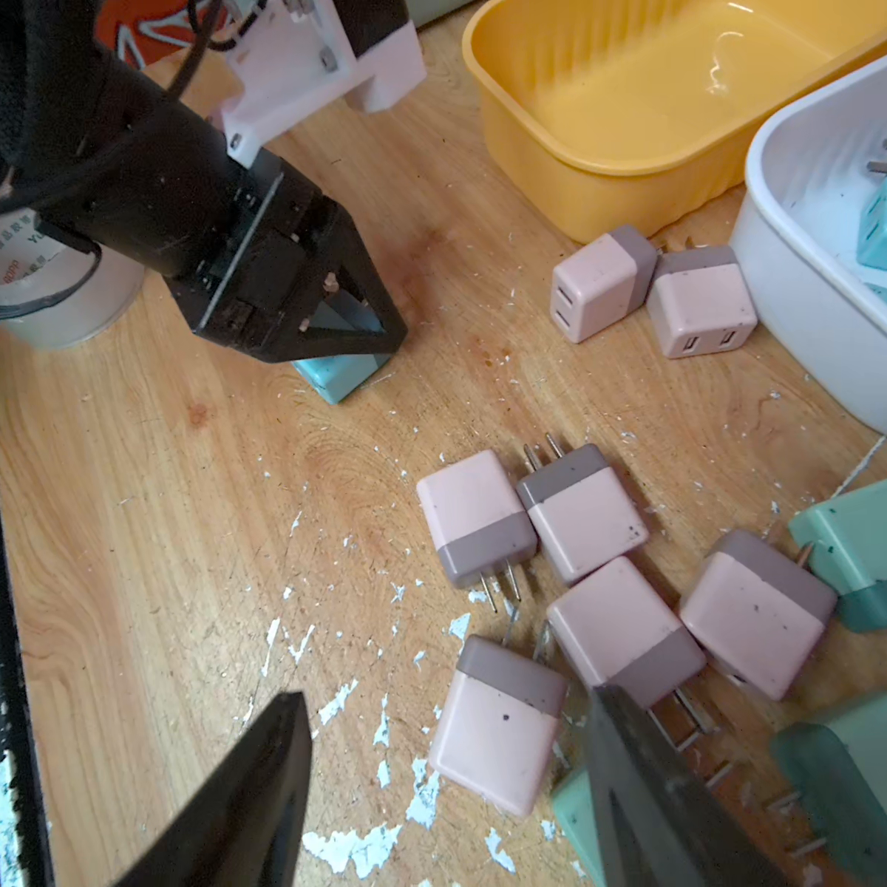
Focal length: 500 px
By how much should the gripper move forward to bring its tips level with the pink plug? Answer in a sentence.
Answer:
The approach depth from the fingertips to the pink plug is about 5.0 centimeters.
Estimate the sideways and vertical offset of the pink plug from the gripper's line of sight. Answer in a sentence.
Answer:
The alignment correction needed for the pink plug in the gripper frame is 1.6 centimeters right and 8.5 centimeters down.
